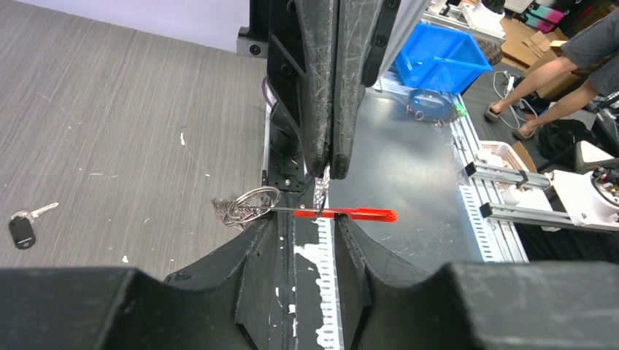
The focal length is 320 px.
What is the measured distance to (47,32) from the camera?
0.616 m

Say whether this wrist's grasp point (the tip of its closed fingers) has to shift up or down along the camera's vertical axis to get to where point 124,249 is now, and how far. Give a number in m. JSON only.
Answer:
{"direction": "down", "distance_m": 0.087}

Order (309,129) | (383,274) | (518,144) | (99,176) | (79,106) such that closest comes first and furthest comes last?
(383,274), (309,129), (99,176), (79,106), (518,144)

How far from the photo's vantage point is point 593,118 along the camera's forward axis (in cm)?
256.8

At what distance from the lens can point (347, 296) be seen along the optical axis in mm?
94

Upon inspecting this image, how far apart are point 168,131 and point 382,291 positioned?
0.606 meters

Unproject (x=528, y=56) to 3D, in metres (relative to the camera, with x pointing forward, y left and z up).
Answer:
(3.607, -2.530, 1.395)

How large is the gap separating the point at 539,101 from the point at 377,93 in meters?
2.728

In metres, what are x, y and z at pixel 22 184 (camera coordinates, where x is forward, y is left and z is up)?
(0.458, 0.422, -0.011)

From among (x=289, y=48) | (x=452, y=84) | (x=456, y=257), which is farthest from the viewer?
(x=452, y=84)

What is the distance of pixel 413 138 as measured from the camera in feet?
2.566

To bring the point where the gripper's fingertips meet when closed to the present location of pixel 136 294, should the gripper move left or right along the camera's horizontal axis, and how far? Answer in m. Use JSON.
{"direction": "left", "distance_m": 0.017}

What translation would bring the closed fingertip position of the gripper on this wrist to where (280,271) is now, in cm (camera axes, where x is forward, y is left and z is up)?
(35.8, 4.4, -13.4)

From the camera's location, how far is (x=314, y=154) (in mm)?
113

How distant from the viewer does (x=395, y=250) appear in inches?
23.33

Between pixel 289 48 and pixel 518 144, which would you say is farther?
pixel 518 144

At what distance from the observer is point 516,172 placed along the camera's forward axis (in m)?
0.792

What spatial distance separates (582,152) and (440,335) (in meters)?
2.427

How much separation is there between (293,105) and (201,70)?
61.7cm

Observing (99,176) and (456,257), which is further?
(456,257)

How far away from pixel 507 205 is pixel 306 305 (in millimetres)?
527

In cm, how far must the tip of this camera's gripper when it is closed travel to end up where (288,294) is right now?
38.1

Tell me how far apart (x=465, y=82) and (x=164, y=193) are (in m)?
0.849

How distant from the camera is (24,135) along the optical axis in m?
0.497

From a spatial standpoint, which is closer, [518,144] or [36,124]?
[36,124]

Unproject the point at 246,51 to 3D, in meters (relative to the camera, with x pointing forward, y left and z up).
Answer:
(0.169, 0.034, 0.068)

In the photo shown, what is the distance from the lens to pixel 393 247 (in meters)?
0.594
